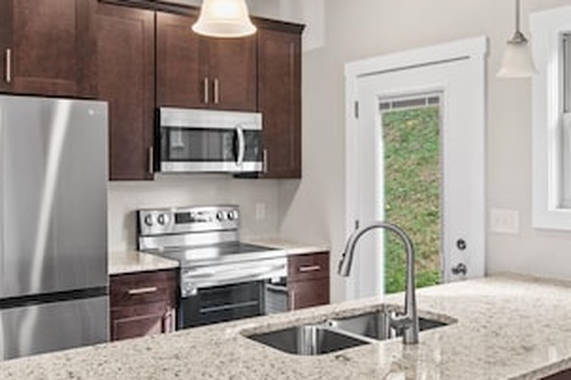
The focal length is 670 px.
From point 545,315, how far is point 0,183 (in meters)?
2.39

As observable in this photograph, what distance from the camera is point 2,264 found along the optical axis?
3124 mm

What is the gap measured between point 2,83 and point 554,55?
262 cm

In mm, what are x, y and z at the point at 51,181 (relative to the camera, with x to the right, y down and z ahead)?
(-1116, -44, 3242)

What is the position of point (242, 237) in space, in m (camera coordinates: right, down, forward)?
(-0.31, 0.34, 4.80)

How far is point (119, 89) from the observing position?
392 cm

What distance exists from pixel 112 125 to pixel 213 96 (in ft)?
2.30

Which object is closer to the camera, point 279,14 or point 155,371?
point 155,371

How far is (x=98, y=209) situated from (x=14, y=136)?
54 cm

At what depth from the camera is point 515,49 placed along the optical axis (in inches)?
101

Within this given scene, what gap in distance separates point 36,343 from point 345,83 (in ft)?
7.64

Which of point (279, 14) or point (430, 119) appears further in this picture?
point (279, 14)

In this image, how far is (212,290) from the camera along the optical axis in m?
3.86

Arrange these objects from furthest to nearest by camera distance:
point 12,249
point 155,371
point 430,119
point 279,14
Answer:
1. point 279,14
2. point 430,119
3. point 12,249
4. point 155,371

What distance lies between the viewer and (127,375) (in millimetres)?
1816

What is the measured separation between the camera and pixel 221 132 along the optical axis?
428 centimetres

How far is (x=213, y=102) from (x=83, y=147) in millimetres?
1147

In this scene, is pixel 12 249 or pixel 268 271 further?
pixel 268 271

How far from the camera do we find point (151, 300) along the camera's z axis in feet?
12.1

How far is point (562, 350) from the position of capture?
6.62 ft

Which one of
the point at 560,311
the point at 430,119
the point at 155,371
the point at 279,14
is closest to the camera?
the point at 155,371

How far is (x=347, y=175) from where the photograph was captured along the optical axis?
4.25m

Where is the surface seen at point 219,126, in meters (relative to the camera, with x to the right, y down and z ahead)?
(-0.42, -0.40, 4.26)
